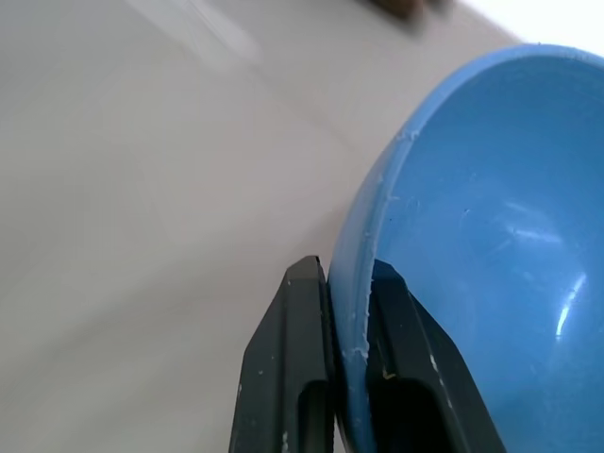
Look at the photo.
What's the distance from my viewpoint to the blue bowl at (491, 245)? Answer: 13.5 centimeters
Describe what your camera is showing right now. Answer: A dark two-fingered gripper is positioned around the rim of a glossy blue bowl, with a blurry pale surface behind it.
What's the camera's distance to the surface at (582, 305)? Answer: 14.5 centimeters
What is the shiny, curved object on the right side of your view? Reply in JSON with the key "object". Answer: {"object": "bowl"}
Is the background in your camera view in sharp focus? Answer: No, the background is blurry.
Could you tell me how far apart the blue bowl at (491, 245) and the surface at (578, 379) really are? Answer: 6.3 centimeters
